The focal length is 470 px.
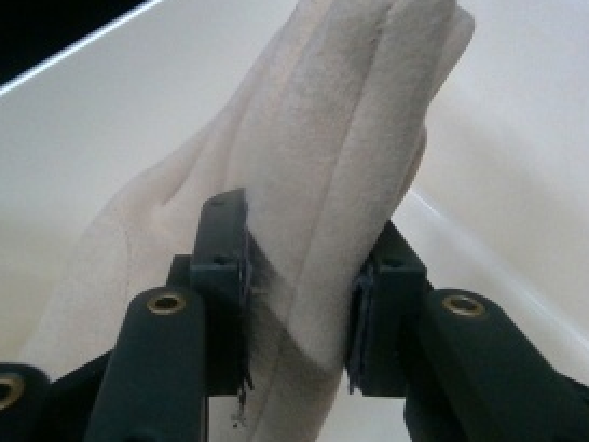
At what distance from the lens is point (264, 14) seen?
203 mm

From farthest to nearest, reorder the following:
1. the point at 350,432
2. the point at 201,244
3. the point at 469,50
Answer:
the point at 350,432 > the point at 469,50 > the point at 201,244

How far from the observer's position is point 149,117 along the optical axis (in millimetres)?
200

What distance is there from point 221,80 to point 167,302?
0.160 metres

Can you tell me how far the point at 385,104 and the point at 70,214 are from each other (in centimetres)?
17.6

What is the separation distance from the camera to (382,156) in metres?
0.079

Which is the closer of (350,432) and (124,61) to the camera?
(124,61)

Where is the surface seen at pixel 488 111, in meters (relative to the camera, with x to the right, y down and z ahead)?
(0.074, -0.043, 0.190)

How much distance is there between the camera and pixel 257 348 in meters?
0.088

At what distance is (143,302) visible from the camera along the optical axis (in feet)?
0.228

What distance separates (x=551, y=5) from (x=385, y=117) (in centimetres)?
9.9

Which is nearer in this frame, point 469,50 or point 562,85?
point 562,85

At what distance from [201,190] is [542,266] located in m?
0.157

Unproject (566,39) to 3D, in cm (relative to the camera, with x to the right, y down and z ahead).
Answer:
(7.9, -5.3, 14.6)

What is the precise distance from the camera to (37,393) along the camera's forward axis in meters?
0.055

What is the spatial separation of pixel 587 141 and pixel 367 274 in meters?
0.120

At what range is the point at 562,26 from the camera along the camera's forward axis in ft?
0.472

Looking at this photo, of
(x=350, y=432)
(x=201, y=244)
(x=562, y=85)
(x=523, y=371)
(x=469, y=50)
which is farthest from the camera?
(x=350, y=432)

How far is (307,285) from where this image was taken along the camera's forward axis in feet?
0.274

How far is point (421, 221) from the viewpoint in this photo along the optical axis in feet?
0.851

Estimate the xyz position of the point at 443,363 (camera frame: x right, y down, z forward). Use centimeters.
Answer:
(2.0, 1.9, 6.6)

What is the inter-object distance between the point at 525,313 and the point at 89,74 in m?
0.218

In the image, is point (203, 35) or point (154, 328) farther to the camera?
point (203, 35)
